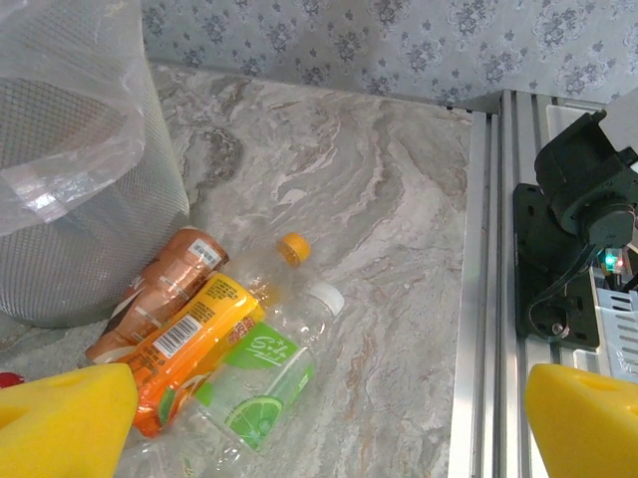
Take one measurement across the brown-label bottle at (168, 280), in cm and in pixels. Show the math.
Actual size ≈ 13.6 cm
Endpoints: (91, 360), (210, 237)
Apparent size = √((210 - 91)² + (360 - 237)²) = 171 px
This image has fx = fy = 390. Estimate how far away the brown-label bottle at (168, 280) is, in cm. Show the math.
Distance = focal length × actual size / apparent size = 390 × 13.6 / 171 = 31.0 cm
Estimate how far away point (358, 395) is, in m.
0.327
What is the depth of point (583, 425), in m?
0.073
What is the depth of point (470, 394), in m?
0.330
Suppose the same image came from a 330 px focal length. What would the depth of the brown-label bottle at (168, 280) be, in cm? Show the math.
Distance = focal length × actual size / apparent size = 330 × 13.6 / 171 = 26.2 cm
